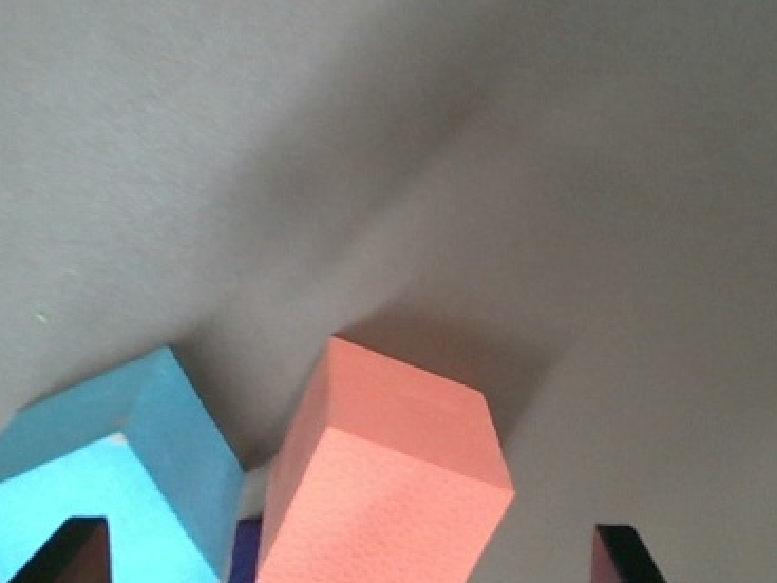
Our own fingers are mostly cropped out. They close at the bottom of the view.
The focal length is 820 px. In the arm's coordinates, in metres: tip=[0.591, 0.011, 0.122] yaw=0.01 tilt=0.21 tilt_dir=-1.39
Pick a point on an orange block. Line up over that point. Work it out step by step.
Orange block: pixel (381, 484)
Where the gripper would land: (359, 331)
Offset right in the image ≈ 0.006 m
Offset up in the image ≈ -0.022 m
Image right, in the arm's axes = (cos(yaw), sin(yaw)) = (cos(0.01), sin(0.01)) = (1.000, 0.010)
Image up, in the arm's axes = (-sin(yaw), cos(yaw)) = (-0.010, 1.000)
Move = offset right · image right + offset up · image up = 0.006 · (1.000, 0.010) + (-0.022) · (-0.010, 1.000) = (0.006, -0.022) m
Goal = tip + move = (0.591, 0.011) + (0.006, -0.022) = (0.597, -0.011) m
Length of the move = √(0.006² + (-0.022)²) = 0.023 m
Lined up already (within 0.02 m)? 0.023 ≥ 0.02, so no
